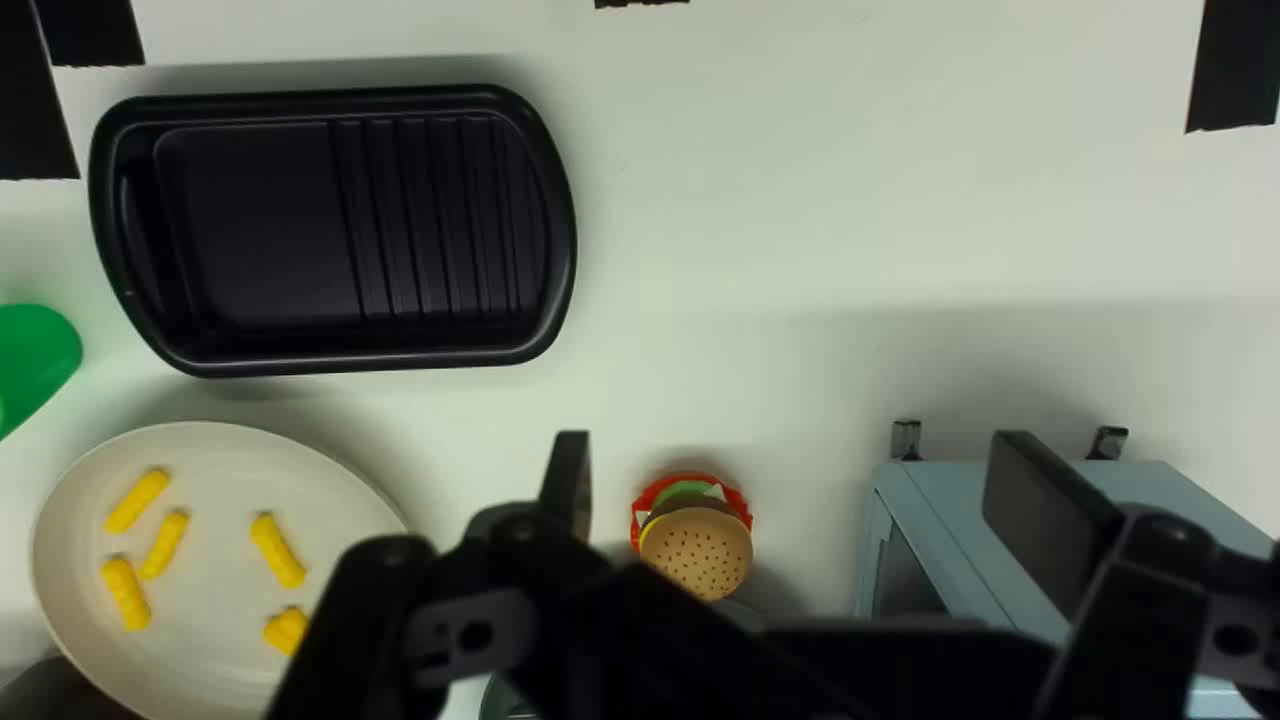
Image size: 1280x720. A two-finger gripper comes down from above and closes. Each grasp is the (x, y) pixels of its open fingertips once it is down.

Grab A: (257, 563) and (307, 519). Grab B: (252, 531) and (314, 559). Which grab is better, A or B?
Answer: A

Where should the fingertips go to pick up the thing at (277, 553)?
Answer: [[257, 557], [310, 532]]

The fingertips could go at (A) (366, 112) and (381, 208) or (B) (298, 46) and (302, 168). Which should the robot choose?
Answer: B

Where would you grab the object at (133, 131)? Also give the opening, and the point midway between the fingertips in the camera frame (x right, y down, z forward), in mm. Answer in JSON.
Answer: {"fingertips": [[365, 313], [376, 377]], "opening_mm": 41, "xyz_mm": [-164, -10, 440]}

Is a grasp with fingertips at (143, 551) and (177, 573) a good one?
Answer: Yes

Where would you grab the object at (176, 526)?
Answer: [[148, 529], [198, 552]]

